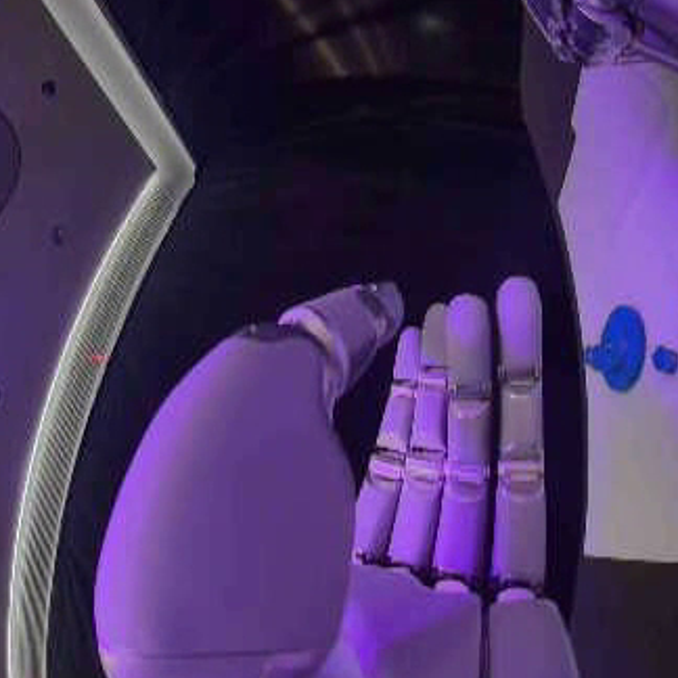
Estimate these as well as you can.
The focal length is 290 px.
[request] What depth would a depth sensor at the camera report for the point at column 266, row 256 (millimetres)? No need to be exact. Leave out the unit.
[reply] 1080
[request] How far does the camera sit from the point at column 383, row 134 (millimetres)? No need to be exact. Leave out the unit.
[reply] 1151
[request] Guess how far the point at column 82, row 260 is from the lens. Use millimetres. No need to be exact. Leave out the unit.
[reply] 1151
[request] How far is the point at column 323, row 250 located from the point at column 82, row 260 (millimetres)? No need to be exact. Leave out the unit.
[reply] 1325
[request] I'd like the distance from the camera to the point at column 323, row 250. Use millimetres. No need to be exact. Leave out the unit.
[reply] 997
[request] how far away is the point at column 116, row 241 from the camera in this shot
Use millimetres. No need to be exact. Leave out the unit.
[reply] 1304
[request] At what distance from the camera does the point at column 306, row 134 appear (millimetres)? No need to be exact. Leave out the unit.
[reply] 1339
